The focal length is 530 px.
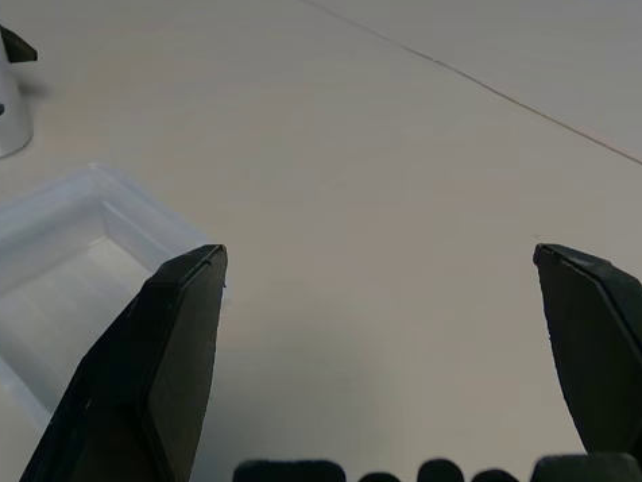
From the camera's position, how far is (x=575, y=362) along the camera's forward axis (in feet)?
0.33

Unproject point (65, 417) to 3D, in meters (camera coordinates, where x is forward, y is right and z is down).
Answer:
(0.075, -0.036, 0.025)

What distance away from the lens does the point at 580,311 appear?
101 millimetres

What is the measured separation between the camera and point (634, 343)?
0.08m

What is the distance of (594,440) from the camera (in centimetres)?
9.2

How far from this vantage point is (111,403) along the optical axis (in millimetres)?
77

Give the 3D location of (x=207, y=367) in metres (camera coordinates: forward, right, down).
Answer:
(0.110, -0.024, 0.026)

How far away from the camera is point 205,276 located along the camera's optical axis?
11.3cm

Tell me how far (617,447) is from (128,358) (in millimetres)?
81

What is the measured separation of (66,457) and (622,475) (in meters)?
0.07

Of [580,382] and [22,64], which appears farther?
[22,64]

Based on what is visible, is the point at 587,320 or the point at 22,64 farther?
the point at 22,64

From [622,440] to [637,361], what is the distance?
1.4 centimetres

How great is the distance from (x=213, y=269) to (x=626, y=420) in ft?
0.28

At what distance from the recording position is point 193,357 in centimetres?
10.2

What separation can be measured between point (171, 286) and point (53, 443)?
0.04m

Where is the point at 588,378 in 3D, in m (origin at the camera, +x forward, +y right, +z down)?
(0.096, 0.049, 0.025)

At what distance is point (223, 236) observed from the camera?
0.33 meters

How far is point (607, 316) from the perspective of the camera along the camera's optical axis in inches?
3.56
